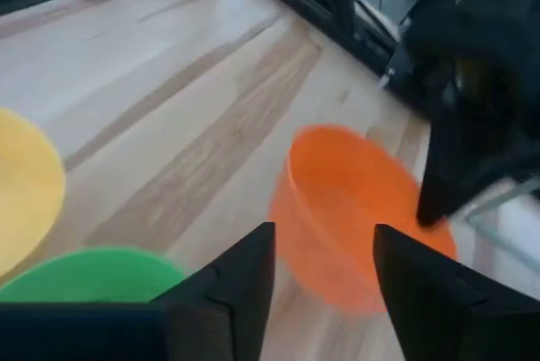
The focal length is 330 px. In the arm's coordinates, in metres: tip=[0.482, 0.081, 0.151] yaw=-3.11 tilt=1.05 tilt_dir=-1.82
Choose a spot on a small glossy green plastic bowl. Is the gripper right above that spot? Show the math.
Small glossy green plastic bowl: pixel (109, 274)
Spot straight below the gripper: (211, 328)
Offset right in the image ≈ -0.070 m
Offset up in the image ≈ 0.021 m
Image right, in the arm's axes = (cos(yaw), sin(yaw)) = (cos(-3.11), sin(-3.11)) = (-1.000, -0.032)
Image up, in the arm's axes = (-sin(yaw), cos(yaw)) = (0.032, -1.000)
Move = offset right × image right + offset up × image up = -0.070 × (-1.000, -0.032) + 0.021 × (0.032, -1.000) = (0.071, -0.019) m
Target = tip + move = (0.482, 0.081) + (0.071, -0.019) = (0.553, 0.062) m
Length of the move = √(0.071² + (-0.019)²) = 0.073 m
Lined up (within 0.02 m)? 0.073 ≥ 0.02, so no
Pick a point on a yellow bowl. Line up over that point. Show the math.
Yellow bowl: pixel (13, 167)
Spot straight below the gripper: (211, 328)
Offset right in the image ≈ -0.147 m
Offset up in the image ≈ 0.085 m
Image right, in the arm's axes = (cos(yaw), sin(yaw)) = (cos(-3.11), sin(-3.11)) = (-1.000, -0.032)
Image up, in the arm's axes = (-sin(yaw), cos(yaw)) = (0.032, -1.000)
Move = offset right × image right + offset up × image up = -0.147 × (-1.000, -0.032) + 0.085 × (0.032, -1.000) = (0.150, -0.080) m
Target = tip + move = (0.482, 0.081) + (0.150, -0.080) = (0.632, 0.001) m
Length of the move = √(0.150² + (-0.080)²) = 0.170 m
Already lined up (within 0.02 m)? 0.170 ≥ 0.02, so no
